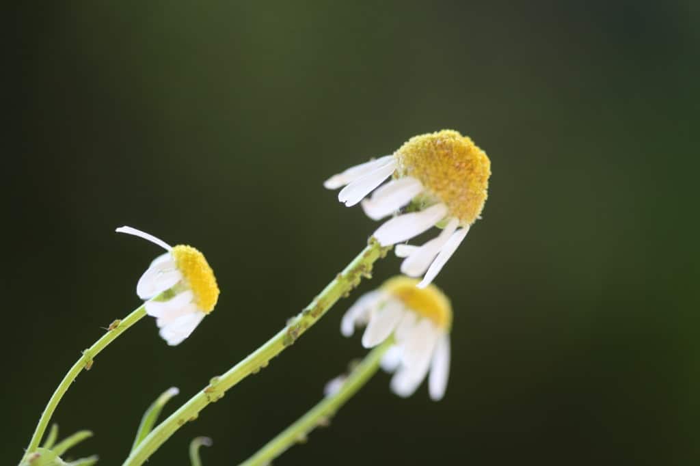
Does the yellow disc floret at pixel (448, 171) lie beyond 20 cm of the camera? no
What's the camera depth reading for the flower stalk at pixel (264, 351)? It's about 8.8 cm away.
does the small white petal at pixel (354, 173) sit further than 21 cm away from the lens no
